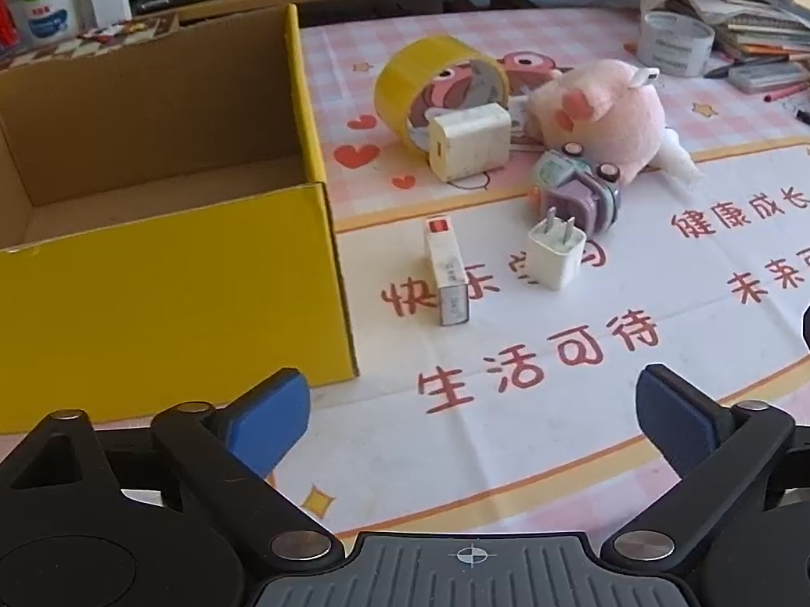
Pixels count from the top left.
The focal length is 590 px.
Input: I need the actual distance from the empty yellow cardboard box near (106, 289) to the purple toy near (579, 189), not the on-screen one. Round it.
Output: Straight-line distance, the empty yellow cardboard box near (106, 289) to the purple toy near (579, 189): 10 inches.
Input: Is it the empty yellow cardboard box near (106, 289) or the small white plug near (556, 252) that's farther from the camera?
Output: Of the empty yellow cardboard box near (106, 289) and the small white plug near (556, 252), the one sitting further away is the small white plug.
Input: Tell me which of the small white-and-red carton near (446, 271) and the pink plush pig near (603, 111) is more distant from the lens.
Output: From the camera's viewpoint, the farther of the small white-and-red carton near (446, 271) and the pink plush pig near (603, 111) is the pink plush pig.
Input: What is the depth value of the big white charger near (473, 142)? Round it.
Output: In this image, the depth of the big white charger near (473, 142) is roughly 15 inches.
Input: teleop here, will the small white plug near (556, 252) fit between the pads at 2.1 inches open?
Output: yes
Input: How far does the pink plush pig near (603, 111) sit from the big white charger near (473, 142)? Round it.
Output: The distance of the big white charger near (473, 142) from the pink plush pig near (603, 111) is about 3 inches.
